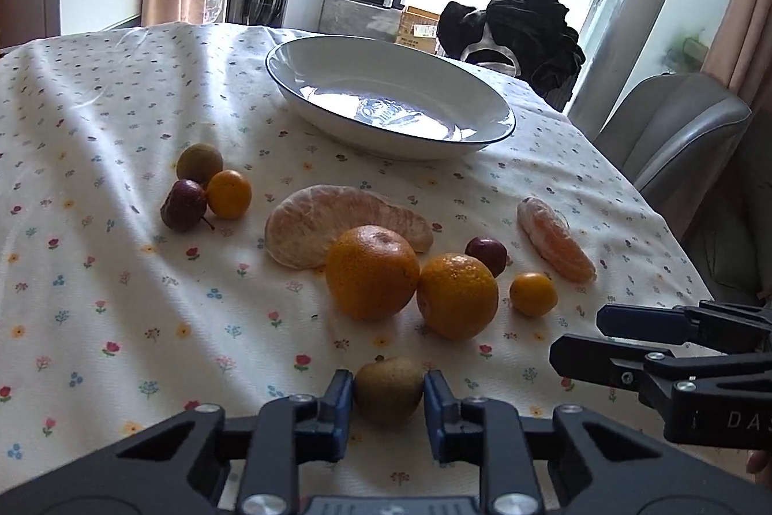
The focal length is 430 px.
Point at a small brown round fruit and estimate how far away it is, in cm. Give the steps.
Location: (389, 388)
Endpoints: (382, 425), (392, 358)
Size in pixels = sqrt((392 - 382)^2 + (425 - 358)^2) = 68 px
Physical size ≈ 2.7 cm
Distance = focal length * physical size / size in pixels = 430 * 2.7 / 68 = 17.1 cm
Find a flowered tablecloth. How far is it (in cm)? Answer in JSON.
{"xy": [78, 269], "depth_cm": 17.0}
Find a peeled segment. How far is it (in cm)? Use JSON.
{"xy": [557, 239], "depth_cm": 25.7}
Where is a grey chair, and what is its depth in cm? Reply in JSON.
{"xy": [684, 136], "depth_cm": 77.3}
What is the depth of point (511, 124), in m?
0.319
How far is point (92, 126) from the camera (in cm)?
23.5
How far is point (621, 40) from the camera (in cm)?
103.2
